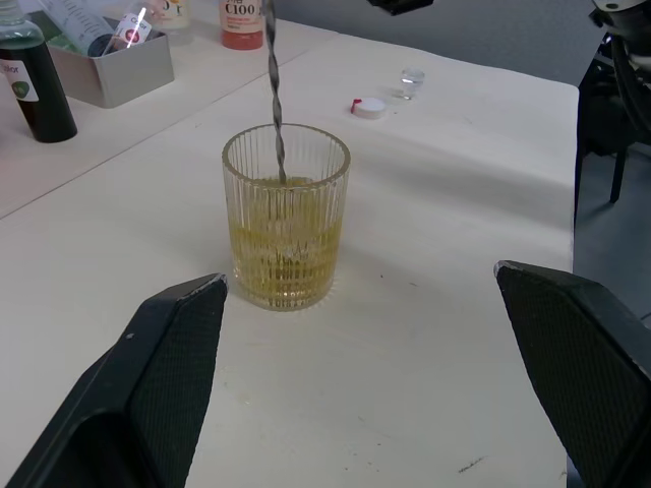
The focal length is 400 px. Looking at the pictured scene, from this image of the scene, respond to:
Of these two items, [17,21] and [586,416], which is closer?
[586,416]

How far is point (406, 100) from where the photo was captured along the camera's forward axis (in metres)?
0.504

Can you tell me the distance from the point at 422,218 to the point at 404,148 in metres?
0.109

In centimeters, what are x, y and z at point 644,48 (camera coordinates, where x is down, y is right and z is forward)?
(-11.8, 19.8, 24.3)

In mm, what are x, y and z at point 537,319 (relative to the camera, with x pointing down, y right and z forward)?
(17, 45, 84)

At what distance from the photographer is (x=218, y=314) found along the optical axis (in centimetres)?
9.5

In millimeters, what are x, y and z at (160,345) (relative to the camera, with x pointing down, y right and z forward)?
(17, -26, 65)

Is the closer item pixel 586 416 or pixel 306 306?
pixel 586 416

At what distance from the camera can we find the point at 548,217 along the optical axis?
351 mm

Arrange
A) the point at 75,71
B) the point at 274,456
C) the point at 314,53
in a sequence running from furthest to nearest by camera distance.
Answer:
the point at 314,53
the point at 75,71
the point at 274,456

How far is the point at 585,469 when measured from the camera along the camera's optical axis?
6.9 cm

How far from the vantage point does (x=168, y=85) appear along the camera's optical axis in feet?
1.597

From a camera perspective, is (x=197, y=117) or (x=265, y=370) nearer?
(x=265, y=370)

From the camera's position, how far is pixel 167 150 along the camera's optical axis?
386 mm

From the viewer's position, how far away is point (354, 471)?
0.190 meters

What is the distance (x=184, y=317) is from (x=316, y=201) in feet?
0.494

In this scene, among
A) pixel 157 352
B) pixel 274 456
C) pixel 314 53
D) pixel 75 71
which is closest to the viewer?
pixel 157 352

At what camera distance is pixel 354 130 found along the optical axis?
43.6cm

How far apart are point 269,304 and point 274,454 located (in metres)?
0.093

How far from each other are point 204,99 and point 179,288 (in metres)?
0.436

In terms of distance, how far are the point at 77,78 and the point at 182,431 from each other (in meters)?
0.469

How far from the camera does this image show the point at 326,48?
62.3 centimetres

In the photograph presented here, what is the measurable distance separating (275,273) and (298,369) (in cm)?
5.7
